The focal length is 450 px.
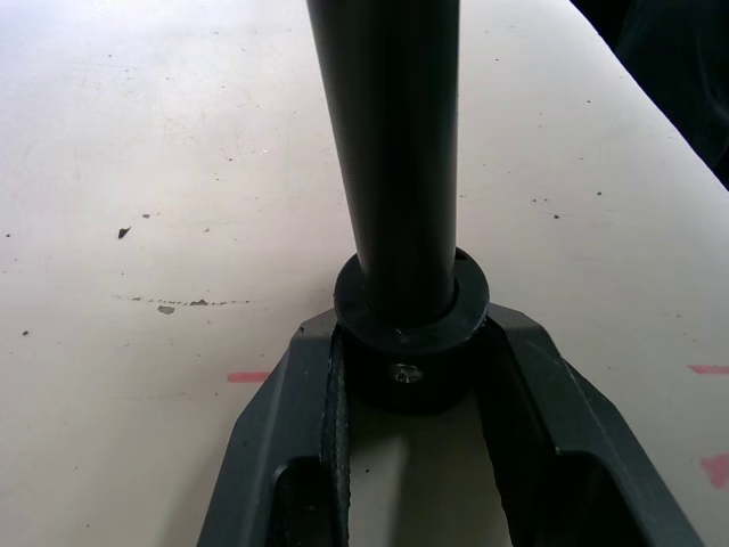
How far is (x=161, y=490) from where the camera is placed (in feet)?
0.270

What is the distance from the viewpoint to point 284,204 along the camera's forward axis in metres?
0.134

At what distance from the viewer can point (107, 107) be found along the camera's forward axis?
0.580 feet

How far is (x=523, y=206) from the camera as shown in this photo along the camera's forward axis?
129 millimetres

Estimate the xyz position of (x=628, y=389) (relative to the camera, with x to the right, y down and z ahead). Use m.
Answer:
(0.055, 0.024, 0.091)

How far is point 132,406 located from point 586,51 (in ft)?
0.696

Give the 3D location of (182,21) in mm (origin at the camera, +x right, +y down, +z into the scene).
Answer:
(-92, -129, 225)

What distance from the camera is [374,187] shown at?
0.060 m

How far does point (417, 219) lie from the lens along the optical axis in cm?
6.3

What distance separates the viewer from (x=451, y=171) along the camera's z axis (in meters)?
0.062

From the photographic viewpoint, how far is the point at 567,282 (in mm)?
110

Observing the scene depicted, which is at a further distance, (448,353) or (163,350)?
(163,350)

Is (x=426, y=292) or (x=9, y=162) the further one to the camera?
(x=9, y=162)

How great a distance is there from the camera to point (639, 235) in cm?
12.0

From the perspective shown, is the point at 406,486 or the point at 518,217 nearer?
the point at 406,486

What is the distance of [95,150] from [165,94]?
0.039 meters

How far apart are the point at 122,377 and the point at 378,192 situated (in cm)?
7.6

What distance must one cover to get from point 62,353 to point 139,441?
1.31 inches

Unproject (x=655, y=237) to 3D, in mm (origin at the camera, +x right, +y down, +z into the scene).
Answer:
(79, -10, 119)

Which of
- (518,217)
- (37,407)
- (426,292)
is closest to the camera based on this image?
(426,292)

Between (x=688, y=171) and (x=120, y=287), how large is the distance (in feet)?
0.552

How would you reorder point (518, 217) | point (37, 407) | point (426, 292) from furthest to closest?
point (518, 217), point (37, 407), point (426, 292)

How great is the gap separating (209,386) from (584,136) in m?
0.141
